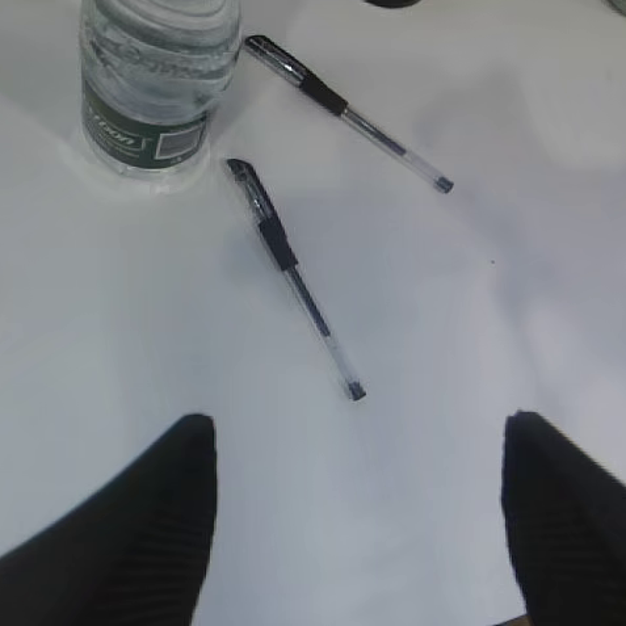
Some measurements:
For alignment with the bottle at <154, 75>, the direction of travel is left.
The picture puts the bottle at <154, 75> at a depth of 239 millimeters.
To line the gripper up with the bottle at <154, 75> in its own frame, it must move 61 millimeters up.
